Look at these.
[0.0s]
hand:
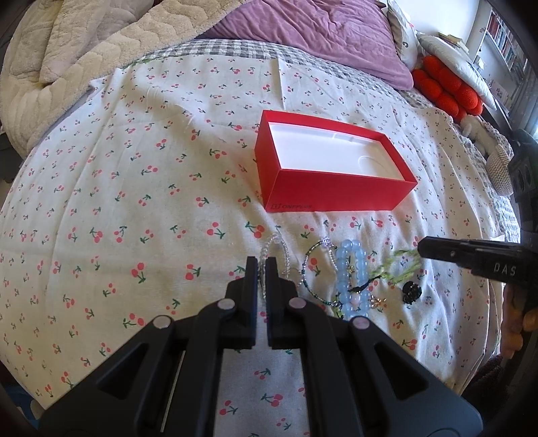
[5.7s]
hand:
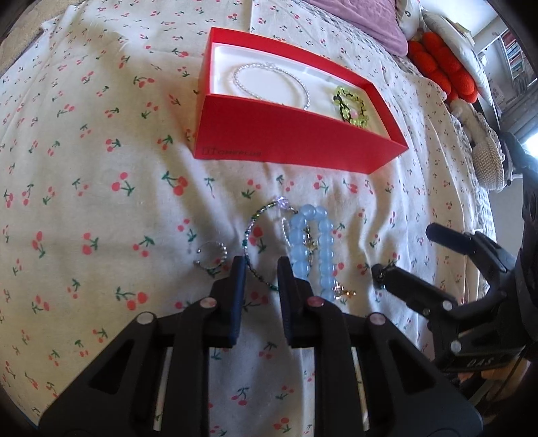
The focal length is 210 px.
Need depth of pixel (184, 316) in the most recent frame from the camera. 6.8cm
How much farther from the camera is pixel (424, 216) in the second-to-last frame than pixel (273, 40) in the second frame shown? 11.6cm
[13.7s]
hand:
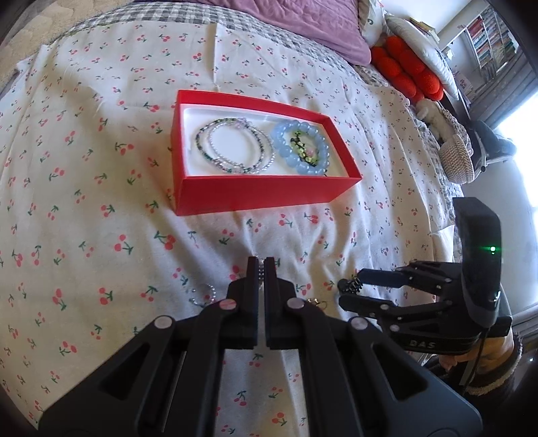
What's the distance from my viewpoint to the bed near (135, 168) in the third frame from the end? 19.5cm
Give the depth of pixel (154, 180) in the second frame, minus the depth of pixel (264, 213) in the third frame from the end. -7.5cm
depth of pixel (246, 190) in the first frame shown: 19.2cm
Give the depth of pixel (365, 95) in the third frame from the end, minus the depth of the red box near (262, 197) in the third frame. 18.7cm
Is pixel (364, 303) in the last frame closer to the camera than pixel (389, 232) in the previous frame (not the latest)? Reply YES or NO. YES
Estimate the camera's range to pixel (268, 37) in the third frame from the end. 42.8cm
